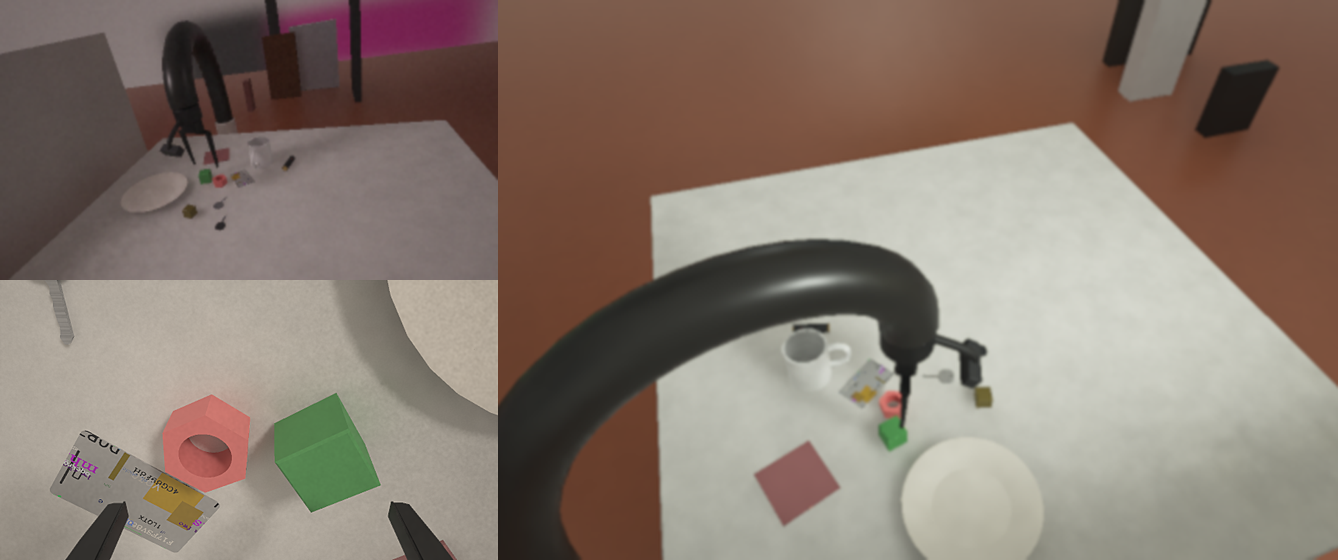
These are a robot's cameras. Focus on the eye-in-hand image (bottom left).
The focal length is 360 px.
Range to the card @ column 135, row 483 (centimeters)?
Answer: 20.5cm
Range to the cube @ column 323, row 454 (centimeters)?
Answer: 14.8cm
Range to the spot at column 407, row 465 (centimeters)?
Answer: 19.0cm
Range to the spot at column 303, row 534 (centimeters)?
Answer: 22.0cm
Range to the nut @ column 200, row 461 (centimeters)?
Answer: 18.4cm
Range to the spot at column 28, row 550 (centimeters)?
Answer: 24.1cm
